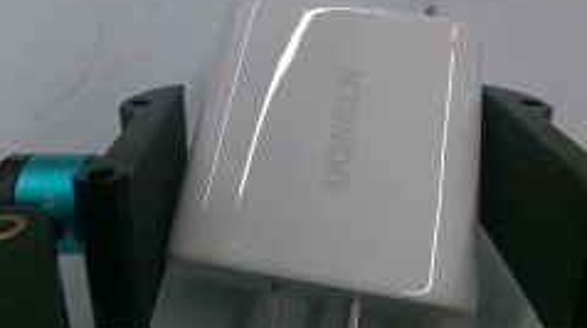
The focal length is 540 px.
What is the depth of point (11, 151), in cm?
11.2
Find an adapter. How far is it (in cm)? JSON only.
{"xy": [326, 213], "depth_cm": 7.5}
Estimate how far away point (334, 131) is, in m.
0.08
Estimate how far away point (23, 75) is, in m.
0.12
